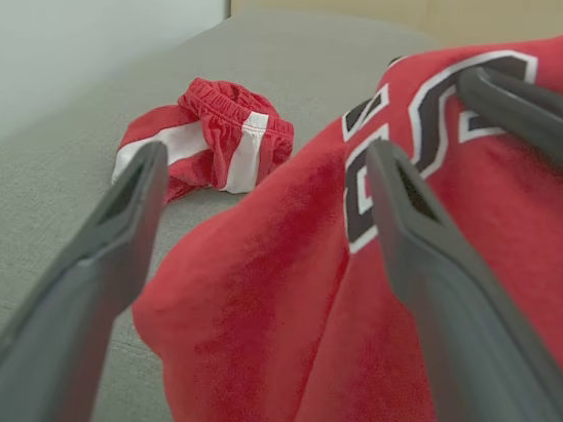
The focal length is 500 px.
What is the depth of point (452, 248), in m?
0.087
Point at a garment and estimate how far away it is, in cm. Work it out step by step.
Location: (225, 135)
Edges: (185, 194), (235, 83)
Span in pixels = √((235 − 185)² + (194 − 83)²) = 122 px
Actual span ≈ 10.5 cm
Depth = focal length × actual span / span in pixels = 500 × 10.5 / 122 = 43.0 cm
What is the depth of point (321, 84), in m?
0.748
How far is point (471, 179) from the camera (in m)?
0.143
